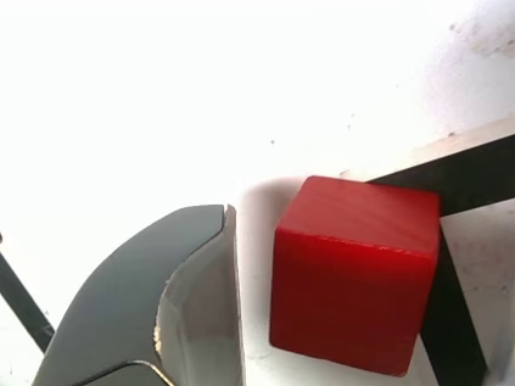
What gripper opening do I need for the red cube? Around 3.8 cm across.
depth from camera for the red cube The depth is 11.3 cm.
